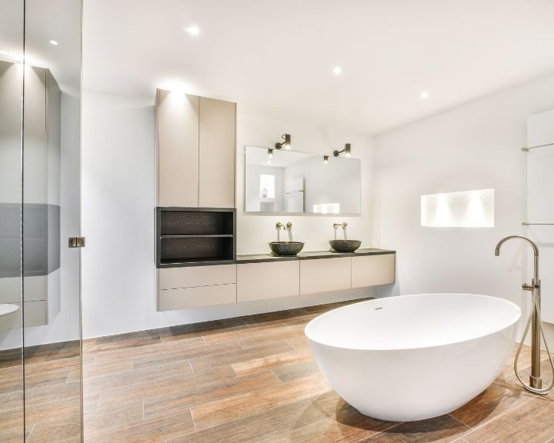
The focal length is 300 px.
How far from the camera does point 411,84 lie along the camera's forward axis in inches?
116

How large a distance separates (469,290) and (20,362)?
3802 mm

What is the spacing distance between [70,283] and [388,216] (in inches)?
158

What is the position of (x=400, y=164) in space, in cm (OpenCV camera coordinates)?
(172, -80, 423)

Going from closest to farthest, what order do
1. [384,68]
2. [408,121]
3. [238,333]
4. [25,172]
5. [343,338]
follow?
[25,172] → [343,338] → [384,68] → [238,333] → [408,121]

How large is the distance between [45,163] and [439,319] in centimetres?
296

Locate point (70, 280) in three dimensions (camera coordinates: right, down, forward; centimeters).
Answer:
(-93, 27, 138)

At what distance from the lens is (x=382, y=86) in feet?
9.84

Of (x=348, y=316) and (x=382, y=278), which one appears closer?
(x=348, y=316)

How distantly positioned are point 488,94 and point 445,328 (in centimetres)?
241

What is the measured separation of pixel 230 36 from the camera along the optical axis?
7.23 feet

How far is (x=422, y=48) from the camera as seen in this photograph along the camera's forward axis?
2322mm

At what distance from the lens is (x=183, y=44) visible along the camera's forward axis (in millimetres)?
2309

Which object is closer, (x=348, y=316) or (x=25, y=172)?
(x=25, y=172)

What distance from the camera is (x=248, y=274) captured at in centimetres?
334

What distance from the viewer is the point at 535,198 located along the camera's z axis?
8.97ft

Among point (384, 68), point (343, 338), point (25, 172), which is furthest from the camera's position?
point (384, 68)

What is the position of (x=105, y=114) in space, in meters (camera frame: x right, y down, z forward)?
(-1.76, -1.09, 3.12)

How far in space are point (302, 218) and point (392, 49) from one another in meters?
2.28

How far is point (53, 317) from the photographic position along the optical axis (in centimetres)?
110

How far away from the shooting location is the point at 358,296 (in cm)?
460

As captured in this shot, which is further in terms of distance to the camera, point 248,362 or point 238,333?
point 238,333

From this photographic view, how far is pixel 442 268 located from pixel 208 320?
2.84m
